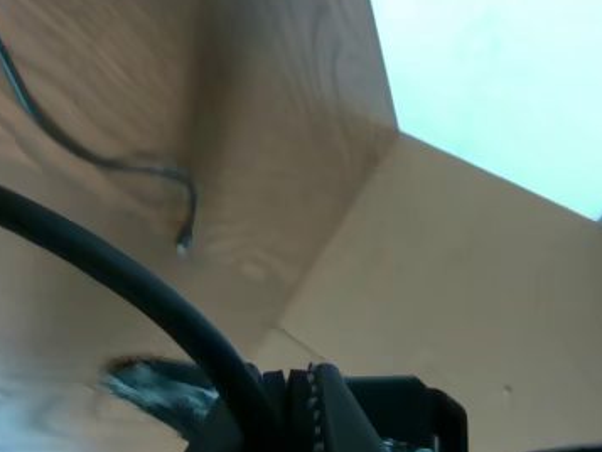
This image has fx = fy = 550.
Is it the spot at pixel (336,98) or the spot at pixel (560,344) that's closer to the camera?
the spot at pixel (336,98)

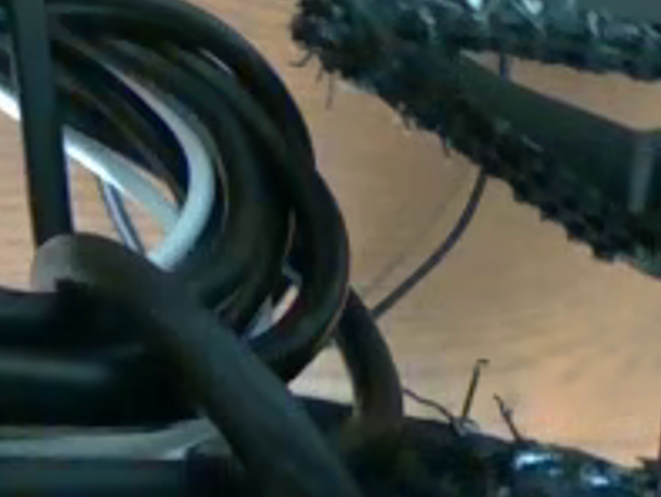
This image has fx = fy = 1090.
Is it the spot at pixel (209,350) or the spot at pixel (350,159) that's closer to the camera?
the spot at pixel (209,350)

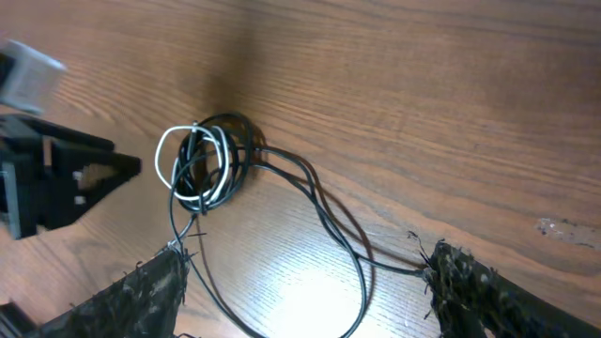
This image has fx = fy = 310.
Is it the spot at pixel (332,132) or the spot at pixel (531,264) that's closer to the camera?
the spot at pixel (531,264)

